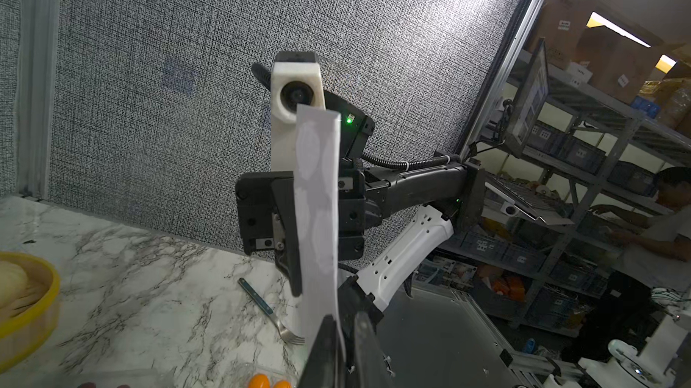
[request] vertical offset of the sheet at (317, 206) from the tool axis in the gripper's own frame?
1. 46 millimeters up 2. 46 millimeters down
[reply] 1
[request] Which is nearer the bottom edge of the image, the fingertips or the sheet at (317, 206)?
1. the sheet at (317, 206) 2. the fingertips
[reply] 2
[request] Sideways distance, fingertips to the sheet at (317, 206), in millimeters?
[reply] 7 millimeters left.
